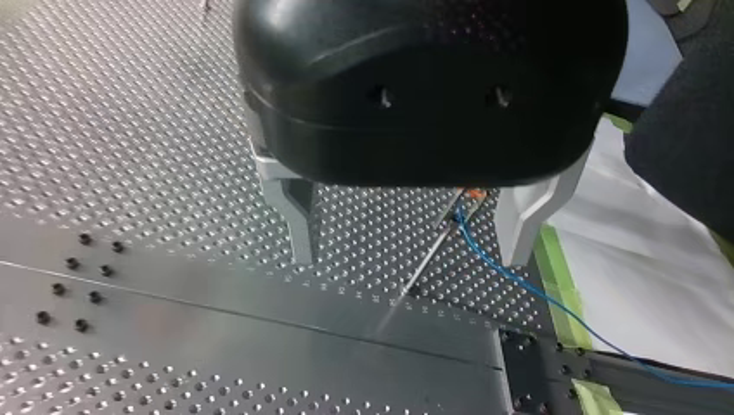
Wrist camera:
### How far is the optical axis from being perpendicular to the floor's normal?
about 40°

